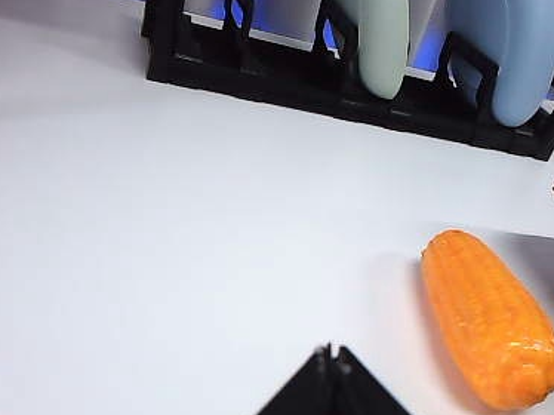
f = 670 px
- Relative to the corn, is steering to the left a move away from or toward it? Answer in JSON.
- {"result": "away from"}
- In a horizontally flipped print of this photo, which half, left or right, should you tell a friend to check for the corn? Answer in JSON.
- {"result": "left"}
